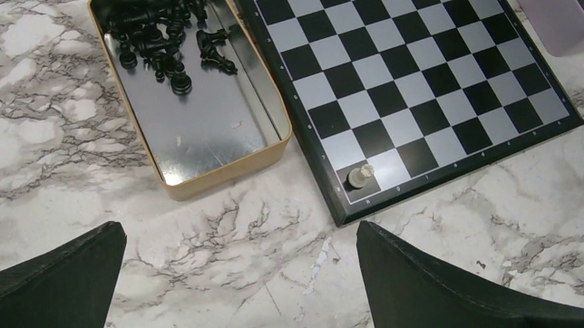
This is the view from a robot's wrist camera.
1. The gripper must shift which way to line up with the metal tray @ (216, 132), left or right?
left
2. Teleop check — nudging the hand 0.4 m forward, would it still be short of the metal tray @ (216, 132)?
Nope.
